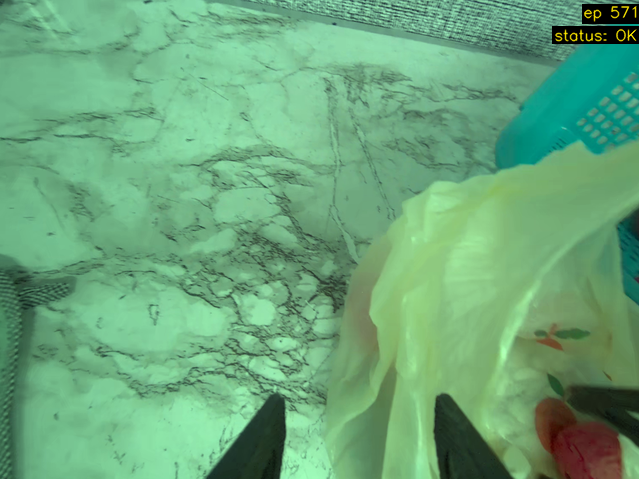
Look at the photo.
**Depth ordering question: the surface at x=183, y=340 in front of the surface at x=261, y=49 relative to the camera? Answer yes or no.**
Yes.

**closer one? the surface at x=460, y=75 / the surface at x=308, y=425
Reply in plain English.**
Pretty sure it's the surface at x=308, y=425.

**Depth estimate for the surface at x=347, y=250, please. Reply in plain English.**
The camera is 265 mm from the surface at x=347, y=250.

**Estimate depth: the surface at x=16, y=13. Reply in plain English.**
It's 329 mm away.

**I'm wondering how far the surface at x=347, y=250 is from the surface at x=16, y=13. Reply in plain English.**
They're about 395 mm apart.

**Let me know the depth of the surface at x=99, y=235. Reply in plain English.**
261 mm or so.

